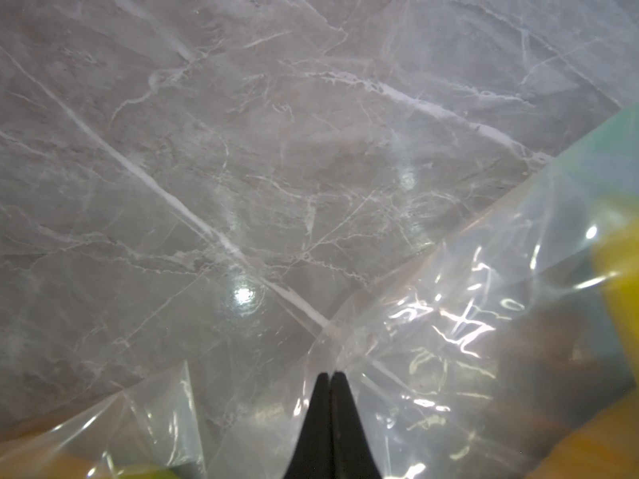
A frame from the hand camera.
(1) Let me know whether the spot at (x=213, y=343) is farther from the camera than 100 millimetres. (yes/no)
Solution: yes
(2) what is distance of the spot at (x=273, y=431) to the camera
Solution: about 139 millimetres
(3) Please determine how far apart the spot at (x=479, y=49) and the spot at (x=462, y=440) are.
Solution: about 191 millimetres
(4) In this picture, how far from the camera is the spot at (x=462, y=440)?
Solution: about 127 millimetres
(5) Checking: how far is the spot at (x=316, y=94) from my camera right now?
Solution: about 152 millimetres
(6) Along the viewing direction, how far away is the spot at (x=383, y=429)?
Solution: about 133 millimetres
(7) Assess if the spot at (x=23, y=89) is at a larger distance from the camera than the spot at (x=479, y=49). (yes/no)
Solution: yes
